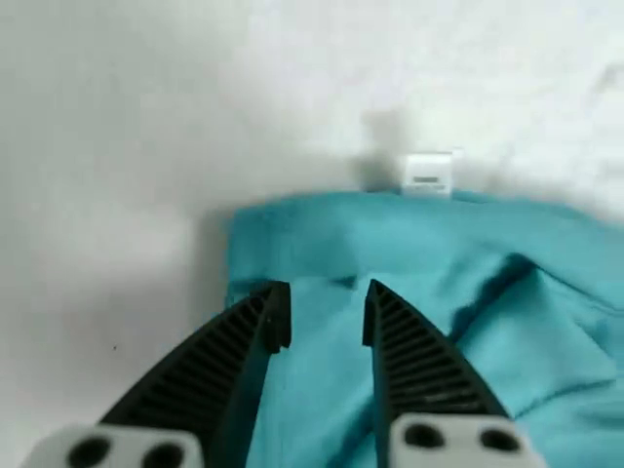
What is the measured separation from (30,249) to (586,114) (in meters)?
0.181

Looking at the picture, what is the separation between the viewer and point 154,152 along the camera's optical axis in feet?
0.458

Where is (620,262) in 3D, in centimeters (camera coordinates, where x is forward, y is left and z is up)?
(13.9, -10.0, -1.1)

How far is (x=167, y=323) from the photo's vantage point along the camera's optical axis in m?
0.160

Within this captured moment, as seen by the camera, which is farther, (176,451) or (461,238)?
(461,238)

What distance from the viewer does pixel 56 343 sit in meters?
0.164

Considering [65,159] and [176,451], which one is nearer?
[176,451]

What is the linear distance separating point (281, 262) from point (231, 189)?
1.13 inches

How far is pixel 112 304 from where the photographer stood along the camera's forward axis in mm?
158

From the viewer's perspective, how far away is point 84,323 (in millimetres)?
161

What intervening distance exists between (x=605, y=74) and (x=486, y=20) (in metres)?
0.037

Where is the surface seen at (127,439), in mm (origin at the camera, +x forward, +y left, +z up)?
(73, 28, -34)

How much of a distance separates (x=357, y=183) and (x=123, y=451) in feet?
0.323

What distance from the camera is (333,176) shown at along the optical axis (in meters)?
0.141

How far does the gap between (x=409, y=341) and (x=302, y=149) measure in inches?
2.63

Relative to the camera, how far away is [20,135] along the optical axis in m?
0.139

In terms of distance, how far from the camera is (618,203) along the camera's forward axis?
13.6 cm

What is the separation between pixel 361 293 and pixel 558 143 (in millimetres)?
75

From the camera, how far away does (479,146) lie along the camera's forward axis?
0.136 metres

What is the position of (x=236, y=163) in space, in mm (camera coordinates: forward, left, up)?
(140, 21, 21)
